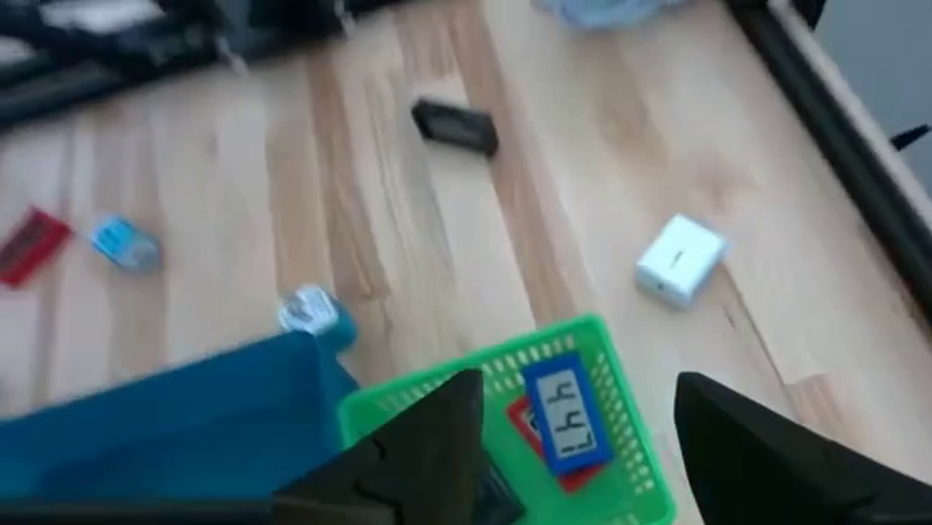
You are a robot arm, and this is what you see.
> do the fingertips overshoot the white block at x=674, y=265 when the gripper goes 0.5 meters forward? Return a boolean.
True
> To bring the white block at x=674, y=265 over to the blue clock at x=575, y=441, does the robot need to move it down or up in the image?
Down
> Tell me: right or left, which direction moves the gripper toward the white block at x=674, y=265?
Right
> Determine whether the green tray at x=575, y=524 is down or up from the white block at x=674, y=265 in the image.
Down
